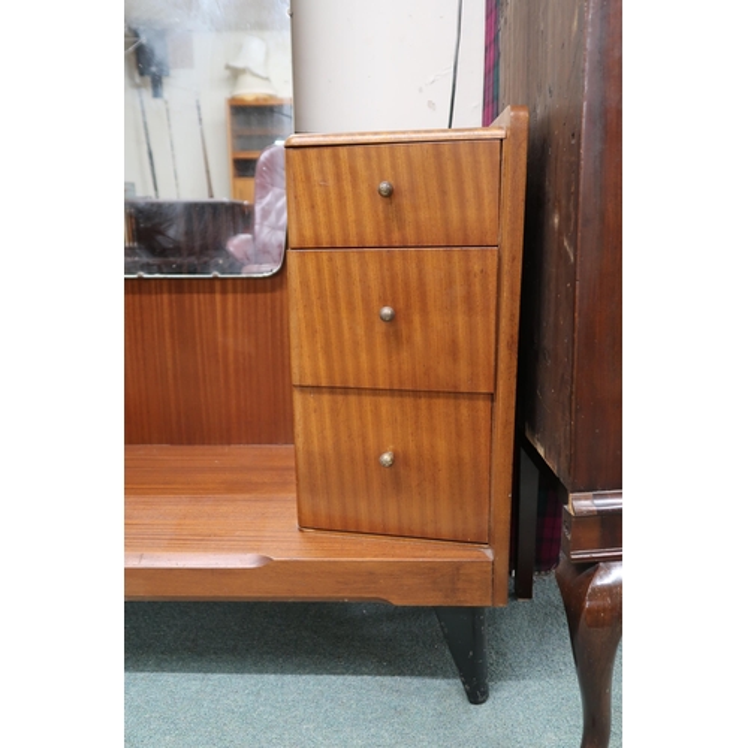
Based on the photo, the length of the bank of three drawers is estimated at 0.57 m.
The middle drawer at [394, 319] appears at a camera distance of 1.27 m.
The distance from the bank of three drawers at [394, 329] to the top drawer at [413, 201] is 0.18 m.
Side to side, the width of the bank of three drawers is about 0.29 m.
